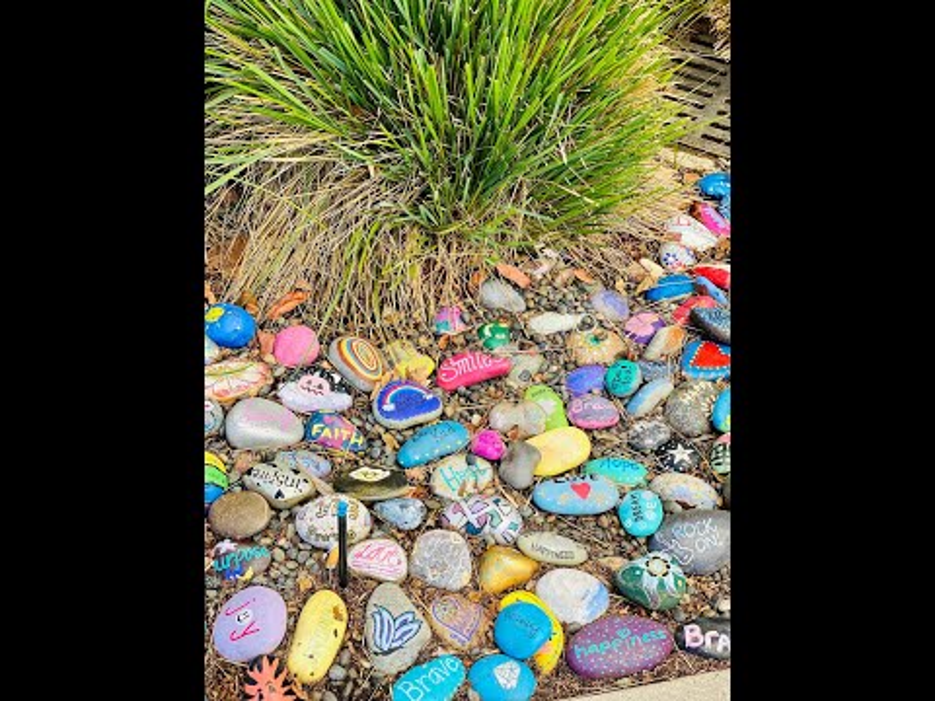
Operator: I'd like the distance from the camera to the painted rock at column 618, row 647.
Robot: 1.45 metres
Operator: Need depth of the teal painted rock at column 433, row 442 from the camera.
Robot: 1.62 metres
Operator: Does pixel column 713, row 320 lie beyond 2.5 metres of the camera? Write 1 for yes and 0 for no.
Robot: 0
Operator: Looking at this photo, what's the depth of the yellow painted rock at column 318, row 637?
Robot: 1.44 metres
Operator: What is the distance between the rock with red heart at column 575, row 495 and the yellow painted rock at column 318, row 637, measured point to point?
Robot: 0.33 metres
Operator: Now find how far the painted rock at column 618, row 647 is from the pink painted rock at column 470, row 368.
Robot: 0.41 metres
